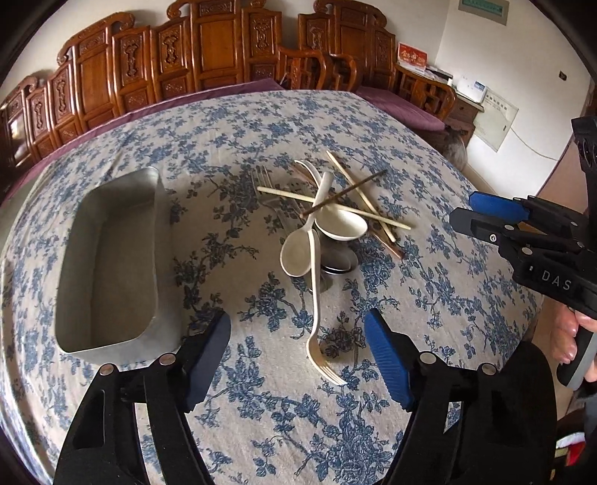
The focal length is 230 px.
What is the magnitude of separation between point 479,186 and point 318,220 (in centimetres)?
182.8

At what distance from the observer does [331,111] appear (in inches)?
19.03

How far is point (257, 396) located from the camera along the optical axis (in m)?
0.154

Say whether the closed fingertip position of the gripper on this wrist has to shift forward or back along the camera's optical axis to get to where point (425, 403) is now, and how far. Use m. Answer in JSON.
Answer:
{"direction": "back", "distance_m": 0.080}

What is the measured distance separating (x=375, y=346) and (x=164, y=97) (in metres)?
1.359

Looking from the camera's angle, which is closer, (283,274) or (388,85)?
(283,274)

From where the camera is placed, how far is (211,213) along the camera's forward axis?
0.841 ft

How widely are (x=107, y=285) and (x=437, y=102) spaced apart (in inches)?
61.70

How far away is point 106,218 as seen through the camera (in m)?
0.230

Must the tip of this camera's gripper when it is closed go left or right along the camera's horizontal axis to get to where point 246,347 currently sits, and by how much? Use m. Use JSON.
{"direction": "left", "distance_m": 0.043}

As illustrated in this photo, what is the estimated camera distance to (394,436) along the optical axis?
136 mm

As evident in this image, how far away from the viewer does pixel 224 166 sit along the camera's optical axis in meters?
0.311

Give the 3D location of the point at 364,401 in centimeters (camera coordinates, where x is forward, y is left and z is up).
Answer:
(15.6, -5.5, -12.2)

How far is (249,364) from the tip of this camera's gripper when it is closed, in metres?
0.078

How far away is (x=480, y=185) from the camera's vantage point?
4.315 ft

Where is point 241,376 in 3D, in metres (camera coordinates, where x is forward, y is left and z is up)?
(0.162, 0.045, -0.098)

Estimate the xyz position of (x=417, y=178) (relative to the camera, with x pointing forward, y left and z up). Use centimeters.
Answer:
(34.8, -20.8, 13.2)

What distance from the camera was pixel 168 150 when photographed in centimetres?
33.5

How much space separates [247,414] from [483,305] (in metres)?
0.289

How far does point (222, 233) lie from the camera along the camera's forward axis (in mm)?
241

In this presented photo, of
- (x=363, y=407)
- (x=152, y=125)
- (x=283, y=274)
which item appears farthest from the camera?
(x=152, y=125)

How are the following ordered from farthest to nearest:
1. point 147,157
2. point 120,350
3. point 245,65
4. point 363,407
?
point 245,65
point 147,157
point 363,407
point 120,350

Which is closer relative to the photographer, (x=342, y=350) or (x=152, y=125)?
(x=342, y=350)

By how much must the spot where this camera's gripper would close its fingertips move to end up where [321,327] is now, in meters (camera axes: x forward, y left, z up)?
(0.063, -0.021, -0.029)

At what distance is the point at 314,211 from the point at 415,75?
1.461 metres

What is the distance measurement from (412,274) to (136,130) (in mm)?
641

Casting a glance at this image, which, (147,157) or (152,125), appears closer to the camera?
(147,157)
